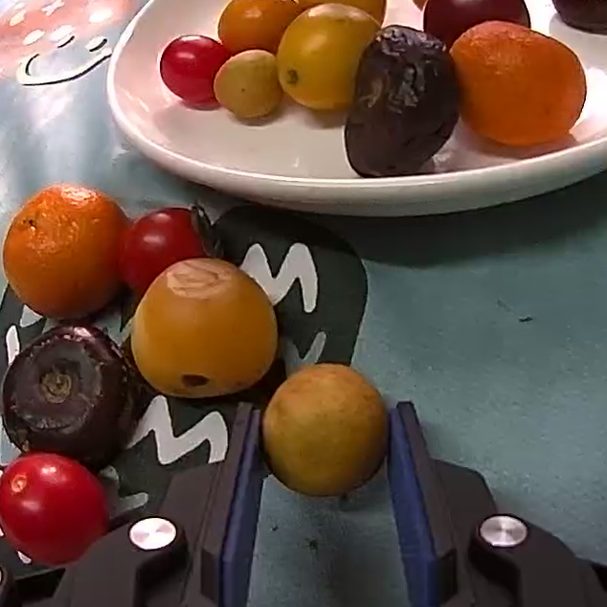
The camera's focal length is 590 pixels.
If the robot exchanged the positions of the red tomato at x=160, y=245 and the small yellow fruit at x=324, y=429, would the small yellow fruit at x=324, y=429 appear on the left or right of the red tomato at x=160, y=245?
A. right
B. left
-> B.
Is the dark fruit at x=64, y=395's pixel column index in the image higher than the small yellow fruit at x=324, y=429's?
A. yes
B. no
-> B.
If the dark fruit at x=64, y=395 were turned to face away from the big yellow fruit at x=202, y=327, which way would it face in the image, right or left?
A. left
B. right
-> A.
Which side of the big yellow fruit at x=202, y=327, right or left in the camera view, faces away from the mandarin at x=64, y=250?
A. right
B. left
-> A.
With focus locked on the small yellow fruit at x=324, y=429, does the mandarin at x=64, y=250 sit behind the focus or in front of the focus?
A. in front of the focus
B. behind the focus
-> B.
